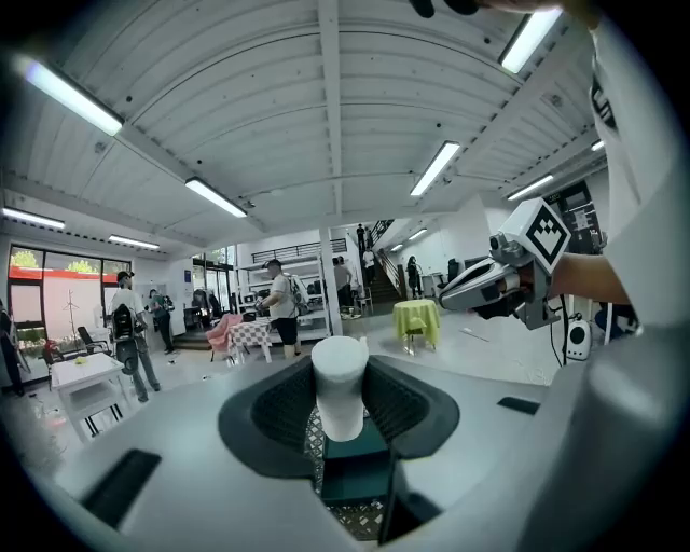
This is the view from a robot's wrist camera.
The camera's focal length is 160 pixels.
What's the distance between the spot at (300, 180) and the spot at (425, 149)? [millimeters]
1905 millimeters.
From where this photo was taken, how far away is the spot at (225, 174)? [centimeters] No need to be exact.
169 centimeters.
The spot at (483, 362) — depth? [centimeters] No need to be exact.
140 centimeters.
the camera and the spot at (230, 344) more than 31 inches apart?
Yes.
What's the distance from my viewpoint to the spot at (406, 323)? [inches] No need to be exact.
84 inches.
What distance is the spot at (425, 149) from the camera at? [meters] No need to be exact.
1.79 meters.
